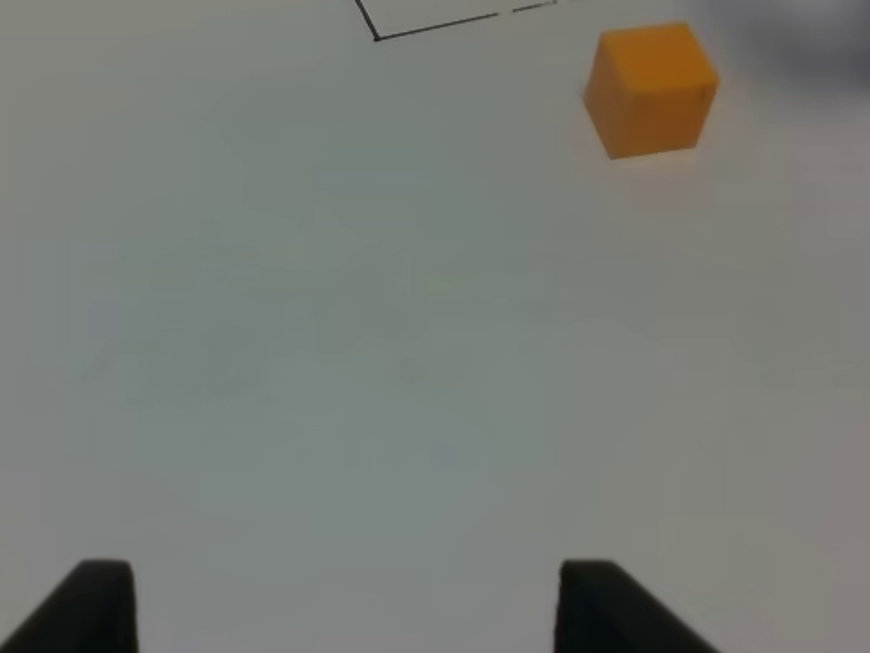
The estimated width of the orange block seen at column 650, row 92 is 5.7 cm.
